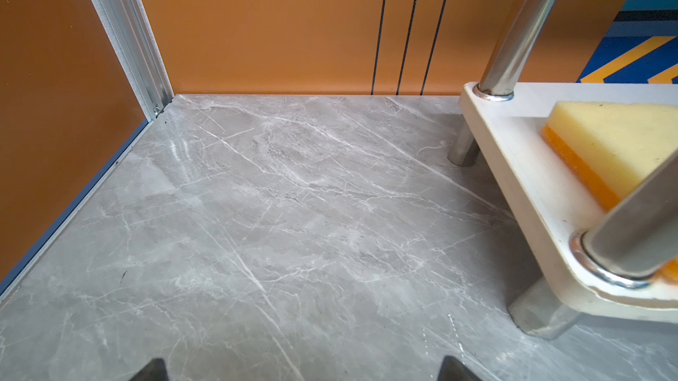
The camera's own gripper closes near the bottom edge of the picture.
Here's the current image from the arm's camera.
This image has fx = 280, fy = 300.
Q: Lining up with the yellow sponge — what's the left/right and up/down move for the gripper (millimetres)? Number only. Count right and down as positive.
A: 167, -54
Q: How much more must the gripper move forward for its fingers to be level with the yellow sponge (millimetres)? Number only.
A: 86
